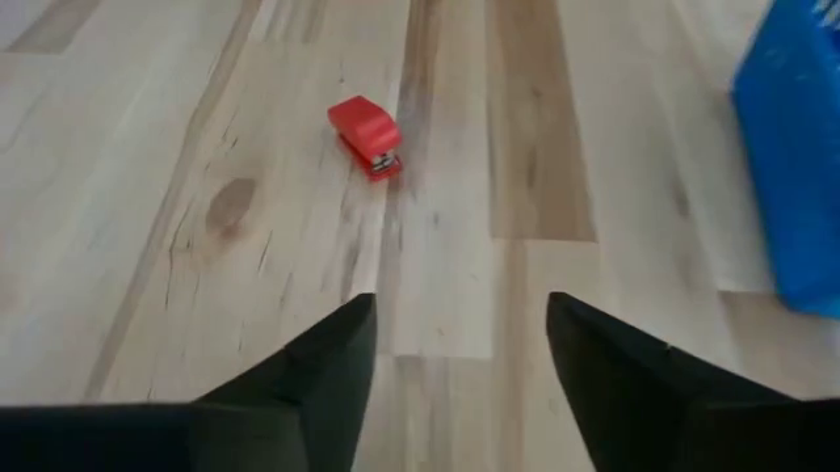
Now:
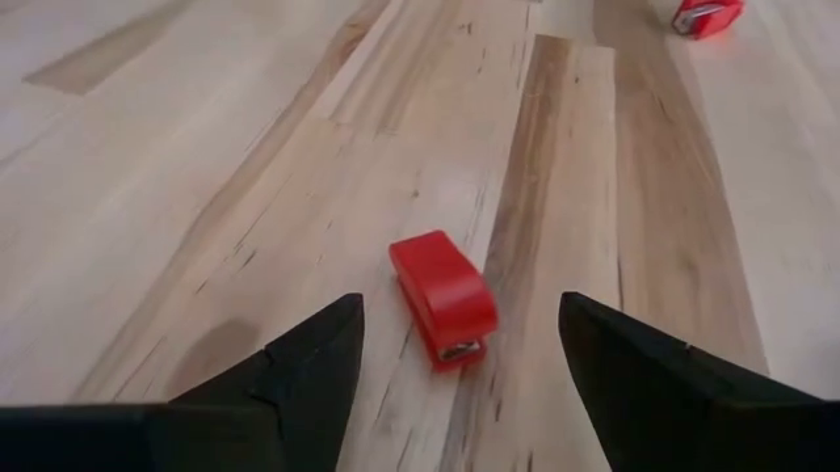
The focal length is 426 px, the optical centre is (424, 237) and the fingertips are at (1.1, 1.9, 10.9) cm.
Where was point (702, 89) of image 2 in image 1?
out of view
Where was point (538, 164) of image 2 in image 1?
[427, 46]
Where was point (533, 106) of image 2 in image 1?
[420, 0]
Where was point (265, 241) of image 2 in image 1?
[241, 130]
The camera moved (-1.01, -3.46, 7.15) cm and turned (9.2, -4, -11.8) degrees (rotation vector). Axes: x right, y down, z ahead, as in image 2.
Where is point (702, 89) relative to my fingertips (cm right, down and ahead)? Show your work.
Same point in image 1: out of view, so can't triangulate
Depth ≈ 22.2 cm
Right of the camera ≈ 14.7 cm
Down from the camera ≈ -7.8 cm
Offset = (right, down, depth) − fingertips = (14.7, -7.8, 22.2) − (1.1, 1.9, 10.9) = (13.6, -9.7, 11.3) cm
Between the fingers? no
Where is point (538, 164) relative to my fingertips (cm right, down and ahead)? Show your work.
Same point in image 1: (427, 46)
Lens distortion: small
Corrected for the turn = (427, 46) rotated by (-9.2, 4, 11.8) degrees = (486, 129)
Parallax in x = 486 − 538 = -52 px
Pixels from centre = 486 − 424 = 62 px
Depth = (focal length × move right − pixels from centre × move ahead) / parallax = (426 × (-1.01) − 62 × 7.15) / (-52) = (-430.26 − 443.3) / (-52) = -873.56 / (-52) = 16.8 cm
Right of the camera = (x − centre x) × depth / focal length = (538 − 424) × 16.8 / 426 = 4.5 cm
Down from the camera = (y − centre y) × depth / focal length = (164 − 237) × 16.8 / 426 = -2.9 cm
Offset = (right, down, depth) − fingertips = (4.5, -2.9, 16.8) − (1.1, 1.9, 10.9) = (3.4, -4.8, 5.9) cm
Between the fingers? no
